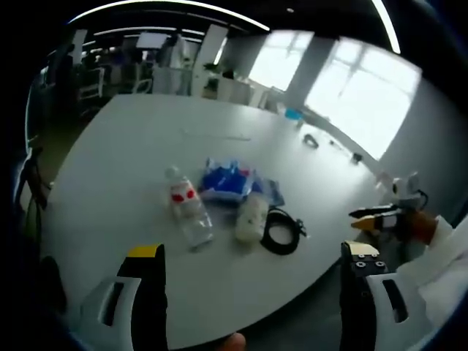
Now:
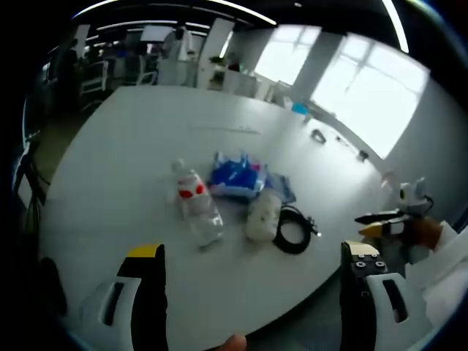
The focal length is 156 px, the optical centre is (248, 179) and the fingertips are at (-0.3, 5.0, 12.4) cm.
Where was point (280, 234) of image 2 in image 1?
[268, 235]
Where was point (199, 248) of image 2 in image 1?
[191, 249]
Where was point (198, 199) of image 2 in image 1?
[189, 203]
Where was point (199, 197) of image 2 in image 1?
[190, 201]
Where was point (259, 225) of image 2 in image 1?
[247, 227]
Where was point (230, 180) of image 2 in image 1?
[219, 185]
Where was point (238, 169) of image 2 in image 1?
[227, 175]
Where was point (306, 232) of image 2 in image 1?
[295, 234]
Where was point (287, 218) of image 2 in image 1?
[275, 220]
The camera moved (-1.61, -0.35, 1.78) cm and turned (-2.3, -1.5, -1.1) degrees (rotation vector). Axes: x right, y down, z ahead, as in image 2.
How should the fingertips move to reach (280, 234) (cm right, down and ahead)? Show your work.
In image 1: (268, 235)
Lens distortion: small
Corrected for the turn = (268, 235) rotated by (2.3, 1.5, 1.1) degrees = (271, 229)
Shift in x = 271 - 280 = -9 px, too small to triangulate
Depth ~ 30.0 cm
Right of the camera ~ 6.5 cm
Down from the camera ~ 11.2 cm
Offset = (right, down, depth) - fingertips = (6.5, 11.2, 30.0) - (-0.3, 5.0, 12.4) = (6.8, 6.2, 17.6) cm
Would closing now pinch that exact spot? no
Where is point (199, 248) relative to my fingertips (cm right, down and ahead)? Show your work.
In image 1: (191, 249)
Lens distortion: too large to triangulate
Depth ~ 23.1 cm
Right of the camera ~ -8.2 cm
Down from the camera ~ 11.5 cm
Offset = (right, down, depth) - fingertips = (-8.2, 11.5, 23.1) - (-0.3, 5.0, 12.4) = (-7.9, 6.5, 10.7) cm
Would closing now pinch that exact spot? no
